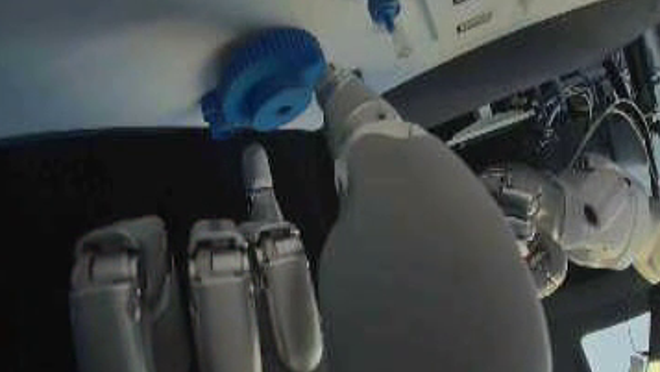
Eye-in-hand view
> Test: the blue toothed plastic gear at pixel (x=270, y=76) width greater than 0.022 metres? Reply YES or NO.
YES
